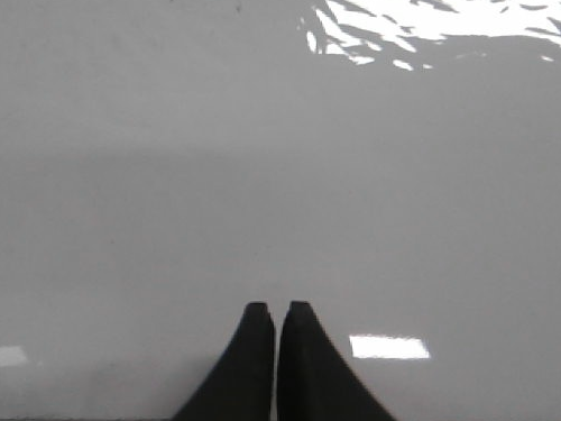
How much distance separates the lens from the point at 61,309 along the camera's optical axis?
14.3 centimetres

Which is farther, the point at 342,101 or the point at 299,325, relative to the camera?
the point at 342,101

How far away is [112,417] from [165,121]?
7.6 centimetres

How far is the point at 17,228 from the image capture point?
0.475 ft

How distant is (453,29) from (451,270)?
6.5cm

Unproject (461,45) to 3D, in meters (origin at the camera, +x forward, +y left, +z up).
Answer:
(0.151, -0.050, 0.045)

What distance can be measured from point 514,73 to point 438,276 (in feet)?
0.197

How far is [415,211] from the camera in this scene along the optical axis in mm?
143

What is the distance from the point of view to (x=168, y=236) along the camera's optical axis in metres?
0.144

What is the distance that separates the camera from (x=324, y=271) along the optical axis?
142mm

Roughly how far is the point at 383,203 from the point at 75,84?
8.8 centimetres

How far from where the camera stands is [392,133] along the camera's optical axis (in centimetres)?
14.5

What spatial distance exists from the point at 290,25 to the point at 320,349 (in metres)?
0.093

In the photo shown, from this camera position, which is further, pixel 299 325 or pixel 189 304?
pixel 189 304

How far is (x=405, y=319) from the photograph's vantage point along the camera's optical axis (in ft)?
0.459

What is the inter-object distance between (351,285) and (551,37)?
0.089m

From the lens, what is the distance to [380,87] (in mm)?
147

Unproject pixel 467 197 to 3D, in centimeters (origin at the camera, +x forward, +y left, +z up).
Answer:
(14.3, -4.8, 0.4)

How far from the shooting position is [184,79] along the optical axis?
0.487ft

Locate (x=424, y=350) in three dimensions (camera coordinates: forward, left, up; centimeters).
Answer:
(14.1, -3.6, -3.5)

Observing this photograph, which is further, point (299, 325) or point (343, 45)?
point (343, 45)
